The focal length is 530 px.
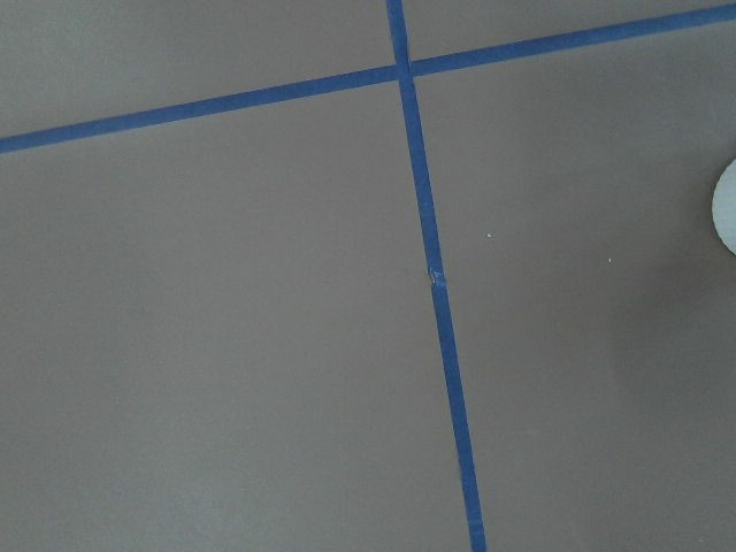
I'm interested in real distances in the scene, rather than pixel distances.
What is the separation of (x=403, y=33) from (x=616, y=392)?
0.271 meters

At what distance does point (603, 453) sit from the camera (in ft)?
1.163

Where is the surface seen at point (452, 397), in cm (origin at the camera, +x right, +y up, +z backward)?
(5.6, -7.9, -35.6)

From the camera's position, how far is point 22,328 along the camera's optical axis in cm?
36.6

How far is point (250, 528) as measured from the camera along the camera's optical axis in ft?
1.206

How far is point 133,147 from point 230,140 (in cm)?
6.5

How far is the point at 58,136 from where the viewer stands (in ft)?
1.167

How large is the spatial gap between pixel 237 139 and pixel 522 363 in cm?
23.9

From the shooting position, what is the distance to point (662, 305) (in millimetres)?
347

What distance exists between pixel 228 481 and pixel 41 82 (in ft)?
0.971

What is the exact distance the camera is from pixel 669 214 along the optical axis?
34.2 centimetres

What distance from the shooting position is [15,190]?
0.360 metres

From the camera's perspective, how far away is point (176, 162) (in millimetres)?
354

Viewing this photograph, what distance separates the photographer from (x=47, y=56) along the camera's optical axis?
353mm

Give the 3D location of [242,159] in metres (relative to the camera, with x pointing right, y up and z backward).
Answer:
(-0.083, 0.079, -0.352)

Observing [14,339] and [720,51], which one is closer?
[720,51]

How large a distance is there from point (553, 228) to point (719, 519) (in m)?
0.224

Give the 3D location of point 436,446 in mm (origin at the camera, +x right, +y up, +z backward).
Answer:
(45, -112, -358)

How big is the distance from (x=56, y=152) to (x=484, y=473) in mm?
358
